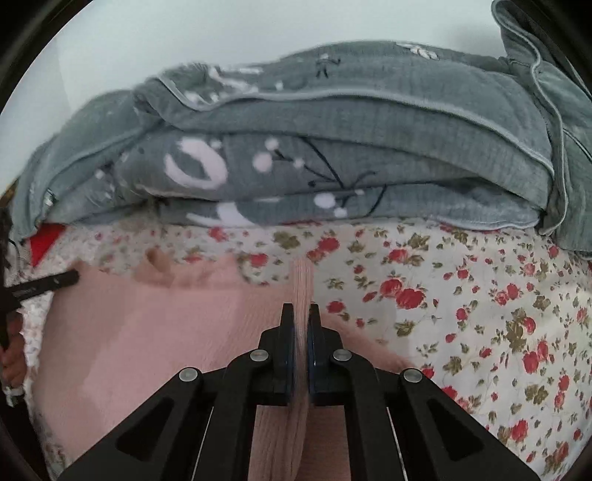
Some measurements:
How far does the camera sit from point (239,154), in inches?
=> about 9.1 inches
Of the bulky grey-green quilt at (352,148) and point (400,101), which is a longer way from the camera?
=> the bulky grey-green quilt at (352,148)
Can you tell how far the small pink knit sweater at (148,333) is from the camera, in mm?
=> about 175 millimeters
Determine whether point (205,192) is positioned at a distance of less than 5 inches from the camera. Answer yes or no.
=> no
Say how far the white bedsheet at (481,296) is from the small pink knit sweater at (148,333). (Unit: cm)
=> about 31.2 centimeters
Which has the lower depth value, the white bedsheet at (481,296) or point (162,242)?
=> the white bedsheet at (481,296)
